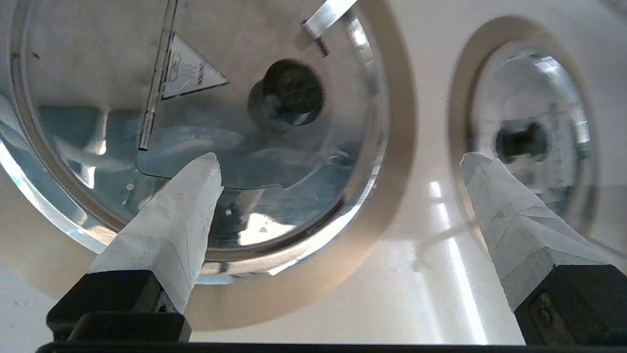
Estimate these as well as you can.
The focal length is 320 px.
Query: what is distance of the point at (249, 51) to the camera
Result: 225 mm
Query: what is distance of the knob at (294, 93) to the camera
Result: 226 mm
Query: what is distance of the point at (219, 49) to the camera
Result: 216 mm
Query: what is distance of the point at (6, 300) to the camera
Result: 150 mm
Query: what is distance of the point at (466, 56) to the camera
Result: 336 mm
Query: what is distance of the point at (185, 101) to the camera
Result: 203 mm
